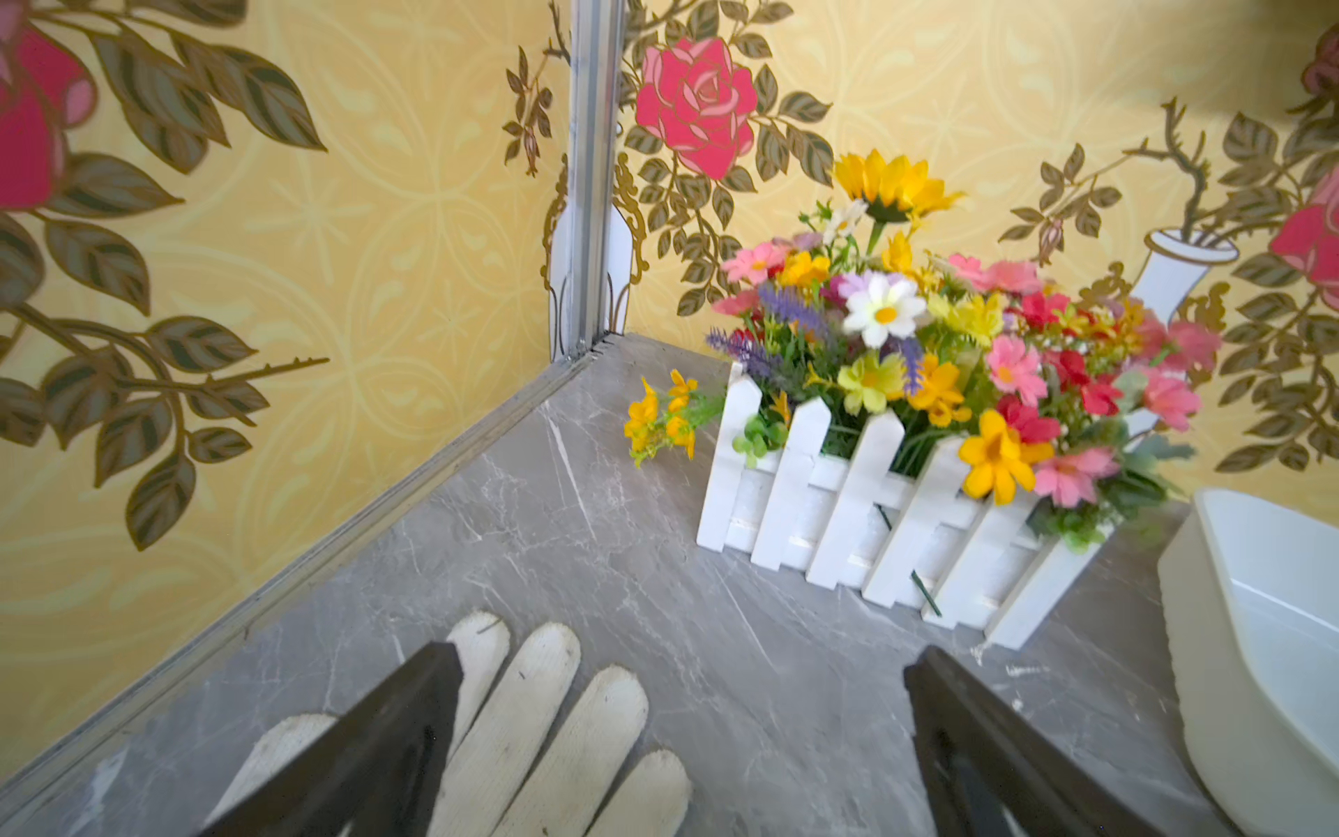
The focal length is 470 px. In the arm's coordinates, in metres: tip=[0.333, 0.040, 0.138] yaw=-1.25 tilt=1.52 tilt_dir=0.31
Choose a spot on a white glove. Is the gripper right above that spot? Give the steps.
White glove: pixel (528, 723)
Spot straight below the gripper: below the image
Error right in the image ≈ -0.045 m
Error up in the image ≈ 0.055 m
Image right, in the arm's axes = (cos(yaw), sin(yaw)) = (cos(-1.25), sin(-1.25)) = (0.315, -0.949)
Image up, in the arm's axes = (-sin(yaw), cos(yaw)) = (0.949, 0.315)
Move = error right × image right + error up × image up = -0.045 × (0.315, -0.949) + 0.055 × (0.949, 0.315) = (0.038, 0.060) m
Goal = tip + move = (0.333, 0.040) + (0.038, 0.060) = (0.371, 0.100) m
Length of the move = √(0.038² + 0.060²) = 0.071 m
Lined up (within 0.02 m)? 0.071 ≥ 0.02, so no
